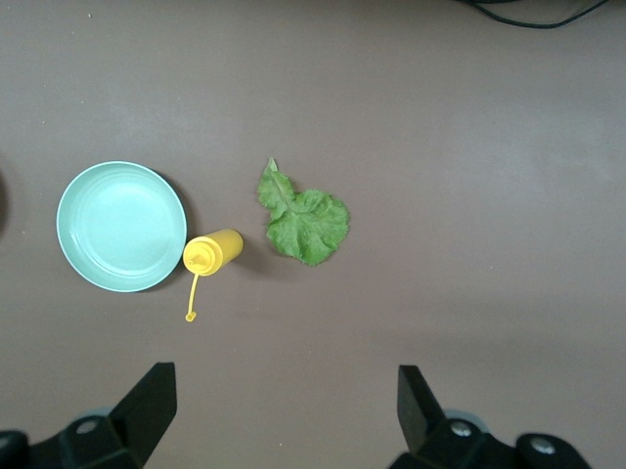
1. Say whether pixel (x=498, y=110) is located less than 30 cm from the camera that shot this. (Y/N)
N
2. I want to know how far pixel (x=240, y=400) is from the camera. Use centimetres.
About 62.0 cm.
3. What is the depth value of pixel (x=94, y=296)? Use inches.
It's 23.9 in away.
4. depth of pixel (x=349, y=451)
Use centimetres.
Somewhere near 62.6 cm.
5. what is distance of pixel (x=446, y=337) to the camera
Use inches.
It's 23.6 in away.
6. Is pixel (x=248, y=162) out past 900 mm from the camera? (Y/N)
N
